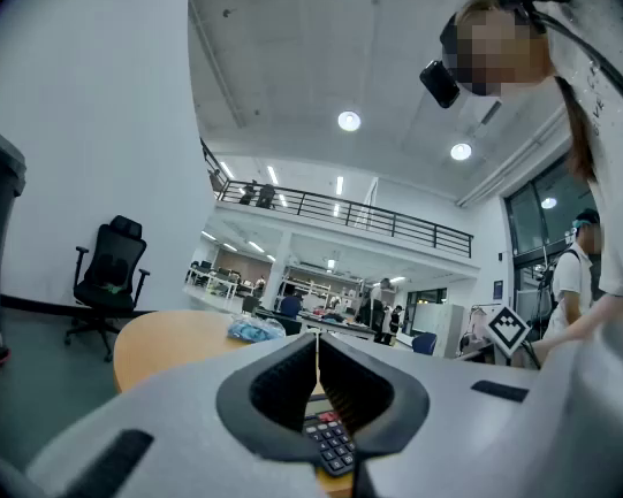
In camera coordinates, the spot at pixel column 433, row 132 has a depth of 3273 mm.
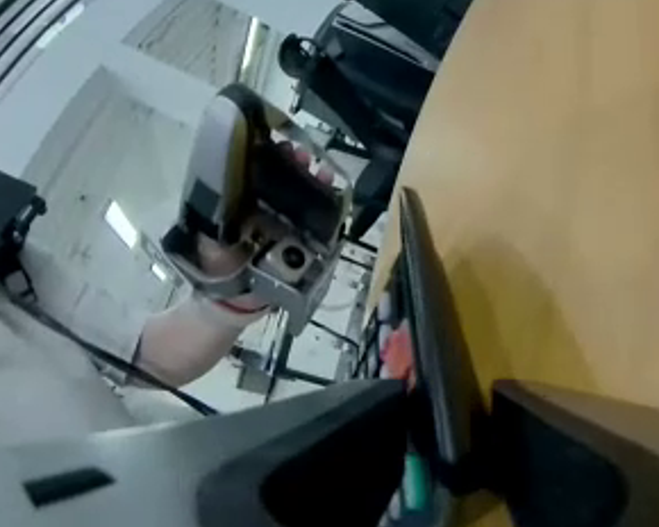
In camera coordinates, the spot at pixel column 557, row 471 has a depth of 66 mm.
